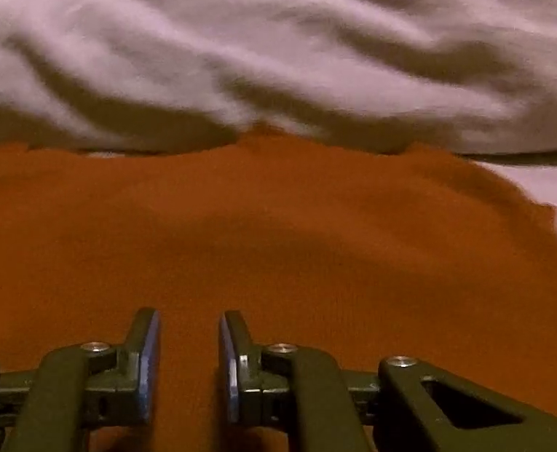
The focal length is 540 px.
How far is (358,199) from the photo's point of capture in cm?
26.1

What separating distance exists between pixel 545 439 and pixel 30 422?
0.071 metres

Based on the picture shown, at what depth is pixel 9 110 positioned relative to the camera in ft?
1.203

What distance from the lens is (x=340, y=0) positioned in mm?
379

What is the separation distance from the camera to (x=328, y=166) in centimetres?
31.6

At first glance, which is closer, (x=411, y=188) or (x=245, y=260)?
(x=245, y=260)

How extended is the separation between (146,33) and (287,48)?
101mm

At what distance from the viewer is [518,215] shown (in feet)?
0.866

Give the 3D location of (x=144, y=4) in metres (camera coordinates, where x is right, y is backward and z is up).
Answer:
(-0.099, -0.385, 0.170)

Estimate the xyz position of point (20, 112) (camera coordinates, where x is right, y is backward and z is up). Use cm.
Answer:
(-19.1, -36.6, 8.4)

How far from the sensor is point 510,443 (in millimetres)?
66

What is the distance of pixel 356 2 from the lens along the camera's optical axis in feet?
1.240

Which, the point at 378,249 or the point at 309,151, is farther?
the point at 309,151

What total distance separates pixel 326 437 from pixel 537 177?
335 mm

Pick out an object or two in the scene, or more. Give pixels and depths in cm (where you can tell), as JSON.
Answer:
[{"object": "rust-orange cloth", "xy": [108, 243]}, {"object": "rolled lilac duvet", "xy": [253, 32], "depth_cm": 37.0}]

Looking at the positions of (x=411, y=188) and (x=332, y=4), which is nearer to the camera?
(x=411, y=188)

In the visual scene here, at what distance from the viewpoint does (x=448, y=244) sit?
246mm

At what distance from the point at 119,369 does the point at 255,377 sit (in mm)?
26
